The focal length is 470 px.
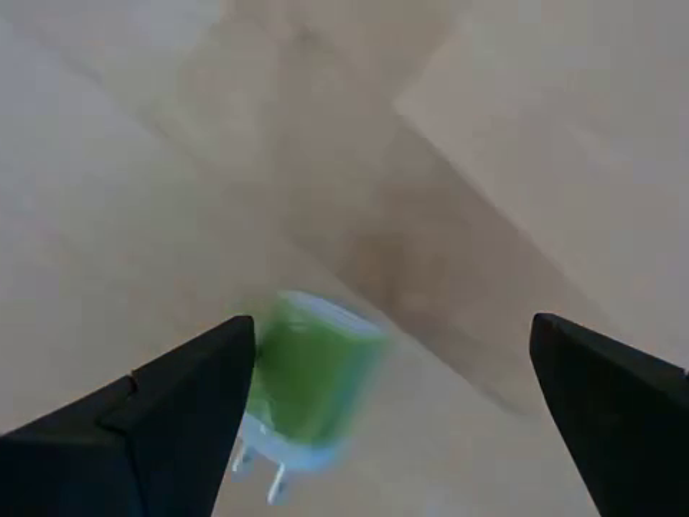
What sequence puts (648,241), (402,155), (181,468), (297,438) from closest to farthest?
1. (181,468)
2. (297,438)
3. (402,155)
4. (648,241)

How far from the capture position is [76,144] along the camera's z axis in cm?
11.9

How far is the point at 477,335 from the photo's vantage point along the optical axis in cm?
15.0

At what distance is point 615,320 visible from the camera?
0.160 m

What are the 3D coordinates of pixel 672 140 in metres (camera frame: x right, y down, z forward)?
(0.111, -0.040, 0.153)

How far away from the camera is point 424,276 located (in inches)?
5.64

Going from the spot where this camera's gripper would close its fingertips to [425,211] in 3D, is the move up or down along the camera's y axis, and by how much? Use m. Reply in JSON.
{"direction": "up", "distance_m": 0.032}

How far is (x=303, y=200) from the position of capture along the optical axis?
0.132 m

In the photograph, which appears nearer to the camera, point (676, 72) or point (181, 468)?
point (181, 468)

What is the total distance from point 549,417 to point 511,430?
0.015 meters

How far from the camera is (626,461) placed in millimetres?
74

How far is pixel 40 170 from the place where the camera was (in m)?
0.118

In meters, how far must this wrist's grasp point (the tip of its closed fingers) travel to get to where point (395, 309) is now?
0.034

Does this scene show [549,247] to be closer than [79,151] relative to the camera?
No

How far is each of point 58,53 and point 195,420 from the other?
3.84 inches

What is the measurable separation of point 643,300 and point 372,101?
0.118 m

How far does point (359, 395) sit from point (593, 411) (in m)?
0.076

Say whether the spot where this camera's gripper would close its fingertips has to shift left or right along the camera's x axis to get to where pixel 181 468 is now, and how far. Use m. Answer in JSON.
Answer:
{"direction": "left", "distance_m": 0.038}

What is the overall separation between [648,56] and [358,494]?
0.170 meters

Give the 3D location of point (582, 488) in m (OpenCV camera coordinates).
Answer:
(0.088, 0.085, 0.169)

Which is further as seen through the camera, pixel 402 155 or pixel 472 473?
pixel 472 473

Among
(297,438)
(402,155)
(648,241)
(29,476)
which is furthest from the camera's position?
(648,241)

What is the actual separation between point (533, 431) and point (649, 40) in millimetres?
135

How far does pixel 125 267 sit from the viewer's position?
0.126m

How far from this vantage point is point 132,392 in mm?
69

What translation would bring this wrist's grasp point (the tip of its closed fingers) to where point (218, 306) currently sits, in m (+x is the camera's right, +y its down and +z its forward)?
(-0.049, -0.004, 0.024)

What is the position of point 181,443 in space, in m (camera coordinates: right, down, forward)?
(-0.025, 0.028, 0.072)
